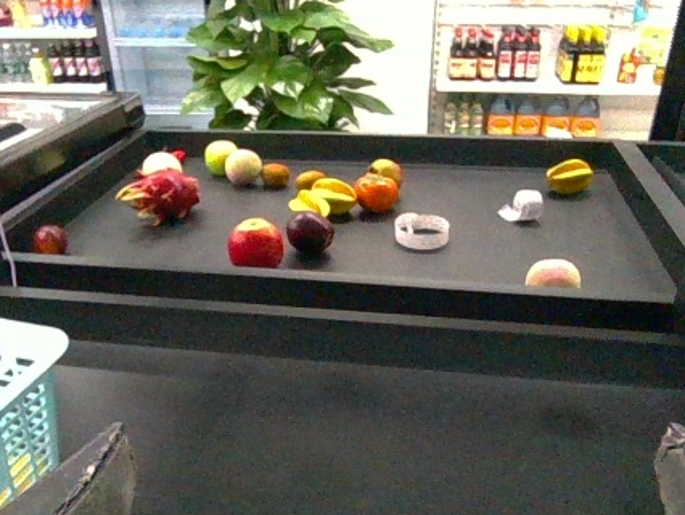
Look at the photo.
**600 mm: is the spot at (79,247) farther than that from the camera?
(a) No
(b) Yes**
b

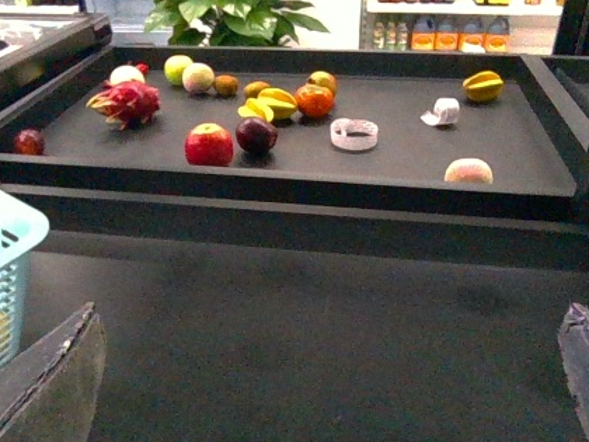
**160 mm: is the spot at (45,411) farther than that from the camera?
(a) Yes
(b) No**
b

